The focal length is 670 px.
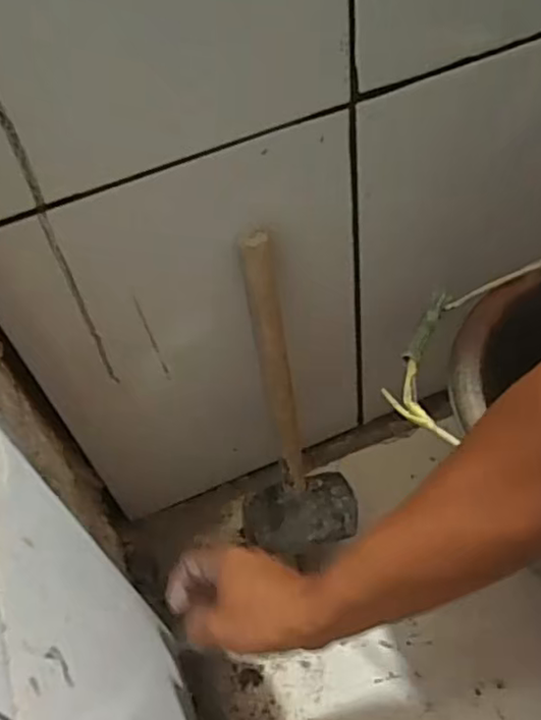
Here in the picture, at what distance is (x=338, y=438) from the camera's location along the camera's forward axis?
67.5 cm

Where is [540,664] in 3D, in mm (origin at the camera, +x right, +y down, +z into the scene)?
(219, 247, 518)

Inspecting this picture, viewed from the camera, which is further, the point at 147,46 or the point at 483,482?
the point at 147,46

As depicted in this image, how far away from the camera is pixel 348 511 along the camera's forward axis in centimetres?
53.1

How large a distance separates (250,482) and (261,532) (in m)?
0.140

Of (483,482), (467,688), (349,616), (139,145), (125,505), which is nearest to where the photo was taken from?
(483,482)

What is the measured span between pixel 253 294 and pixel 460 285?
71.8cm

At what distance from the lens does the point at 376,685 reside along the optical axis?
0.523m

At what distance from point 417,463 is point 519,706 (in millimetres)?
229

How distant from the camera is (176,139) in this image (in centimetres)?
45.1

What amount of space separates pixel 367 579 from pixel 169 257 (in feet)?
0.946

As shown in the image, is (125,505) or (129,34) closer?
(129,34)

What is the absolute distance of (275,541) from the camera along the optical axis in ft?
1.716

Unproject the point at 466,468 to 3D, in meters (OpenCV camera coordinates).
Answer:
(0.106, 0.060, 0.355)

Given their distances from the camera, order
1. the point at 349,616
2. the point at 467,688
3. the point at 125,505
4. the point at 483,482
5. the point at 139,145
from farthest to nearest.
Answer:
the point at 125,505
the point at 467,688
the point at 139,145
the point at 349,616
the point at 483,482

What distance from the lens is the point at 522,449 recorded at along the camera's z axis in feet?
1.102

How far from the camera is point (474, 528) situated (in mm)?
350

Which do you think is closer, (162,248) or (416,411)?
(416,411)

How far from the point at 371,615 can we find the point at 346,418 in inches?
11.98

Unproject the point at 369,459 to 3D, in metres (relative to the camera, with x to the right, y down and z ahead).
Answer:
(0.098, 0.100, 0.650)

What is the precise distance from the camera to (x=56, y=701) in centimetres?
49.9

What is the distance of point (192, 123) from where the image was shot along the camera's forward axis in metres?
0.442

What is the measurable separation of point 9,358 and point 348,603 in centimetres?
27.1
